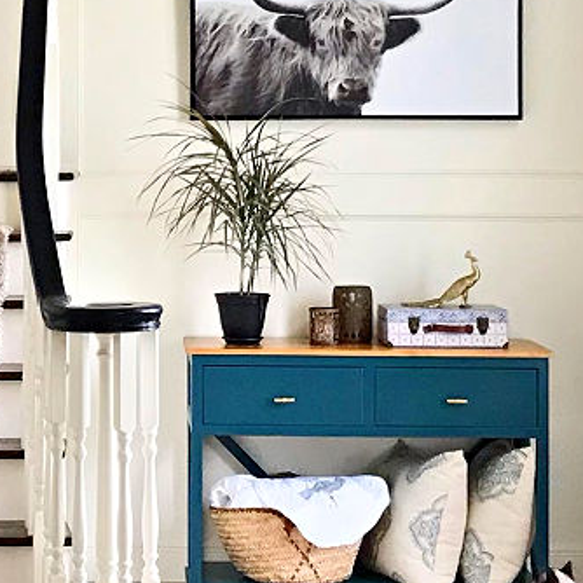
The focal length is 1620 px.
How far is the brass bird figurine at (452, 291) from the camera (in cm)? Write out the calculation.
Endpoints: (421, 306), (474, 253)
Physical size ≈ 23.5 cm
Size in pixels = √((474 − 421)² + (306 − 253)²) = 75 px
Depth = focal length × physical size / size in pixels = 1620 × 23.5 / 75 = 507.6 cm
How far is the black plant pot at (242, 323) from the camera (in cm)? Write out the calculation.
Endpoints: (243, 291), (243, 348)
Physical size ≈ 17.7 cm
Size in pixels = 348 − 291 = 57 px
Depth = focal length × physical size / size in pixels = 1620 × 17.7 / 57 = 503.1 cm
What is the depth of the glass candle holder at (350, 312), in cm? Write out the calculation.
Endpoints: (352, 285), (353, 347)
Physical size ≈ 19.8 cm
Size in pixels = √((353 − 352)² + (347 − 285)²) = 62 px
Depth = focal length × physical size / size in pixels = 1620 × 19.8 / 62 = 517.4 cm
